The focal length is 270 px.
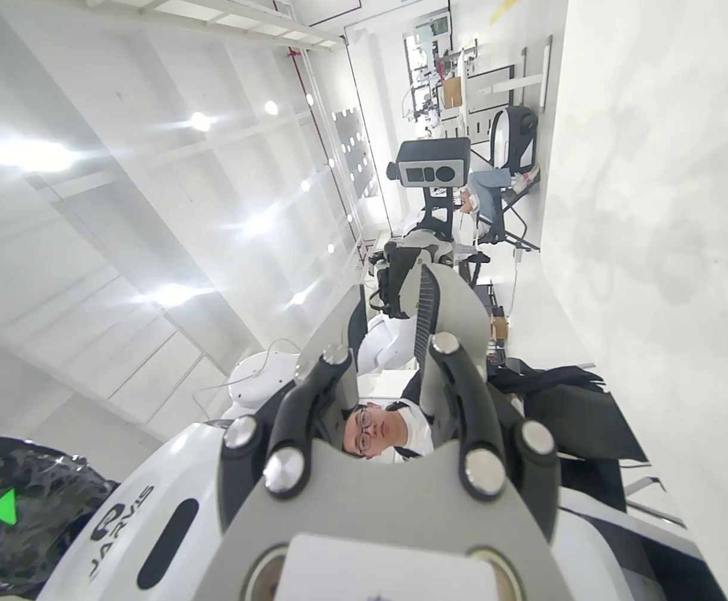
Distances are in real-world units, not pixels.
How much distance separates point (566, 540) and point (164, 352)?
4694mm

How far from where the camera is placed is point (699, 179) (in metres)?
0.138

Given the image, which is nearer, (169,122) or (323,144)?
(169,122)

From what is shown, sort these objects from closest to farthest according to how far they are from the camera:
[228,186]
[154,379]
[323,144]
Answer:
1. [154,379]
2. [228,186]
3. [323,144]

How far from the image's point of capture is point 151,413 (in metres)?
3.849

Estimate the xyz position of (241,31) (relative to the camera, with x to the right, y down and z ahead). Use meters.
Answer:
(-2.192, -4.912, 4.715)

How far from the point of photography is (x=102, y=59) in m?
3.304

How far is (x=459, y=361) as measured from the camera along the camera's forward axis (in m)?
0.077

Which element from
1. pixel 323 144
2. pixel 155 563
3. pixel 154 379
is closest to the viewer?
pixel 155 563

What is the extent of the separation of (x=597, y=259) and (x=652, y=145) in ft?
0.398

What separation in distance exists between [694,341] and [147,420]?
4941 millimetres

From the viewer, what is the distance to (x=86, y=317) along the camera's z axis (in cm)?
340.6

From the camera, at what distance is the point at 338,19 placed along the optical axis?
4.946m

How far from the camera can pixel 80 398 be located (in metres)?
3.428

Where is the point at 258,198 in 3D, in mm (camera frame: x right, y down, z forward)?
(-1846, -1838, 4788)

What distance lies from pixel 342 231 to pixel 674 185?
647.2 cm

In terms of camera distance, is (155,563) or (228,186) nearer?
(155,563)

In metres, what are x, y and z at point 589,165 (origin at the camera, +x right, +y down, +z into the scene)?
(0.249, -0.149, 0.258)

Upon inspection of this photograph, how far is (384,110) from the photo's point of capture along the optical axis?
17.560 feet

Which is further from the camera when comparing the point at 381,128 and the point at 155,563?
the point at 381,128

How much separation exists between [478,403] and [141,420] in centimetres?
488.2

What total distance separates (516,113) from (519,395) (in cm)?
249.9

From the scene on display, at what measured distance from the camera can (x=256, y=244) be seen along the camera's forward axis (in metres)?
4.762
